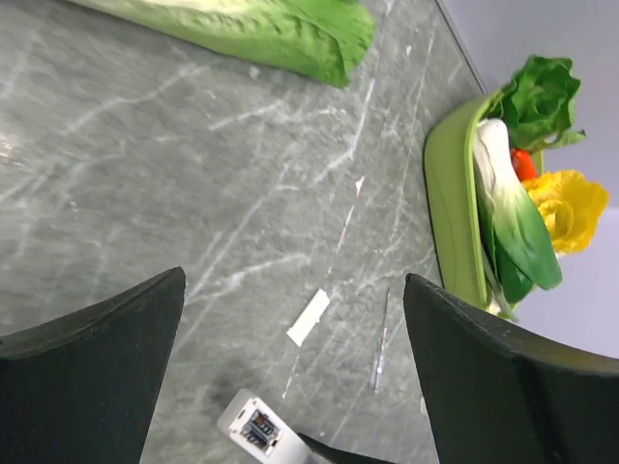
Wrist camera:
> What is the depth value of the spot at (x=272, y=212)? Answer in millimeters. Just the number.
358
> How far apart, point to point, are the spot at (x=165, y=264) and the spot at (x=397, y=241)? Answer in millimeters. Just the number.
316
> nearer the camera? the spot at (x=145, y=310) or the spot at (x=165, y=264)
spot at (x=145, y=310)
